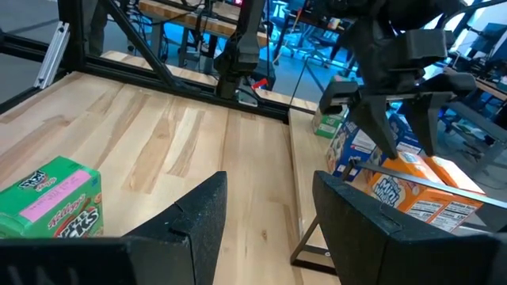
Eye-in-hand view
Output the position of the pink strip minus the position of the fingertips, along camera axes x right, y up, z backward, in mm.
(-160, -22, -90)
